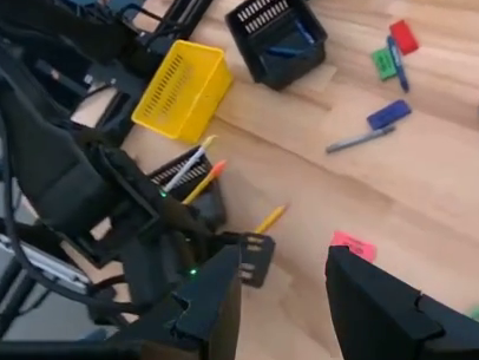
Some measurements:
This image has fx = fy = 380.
is the pencil seen at (220, 167) right of your jaws? Write 1 for yes and 0 for no.
0
Determine whether a 31cm forward translation of the gripper moves the fingertips beyond the point level with the pencil seen at (220, 167). Write 1 for yes and 0 for no.
0
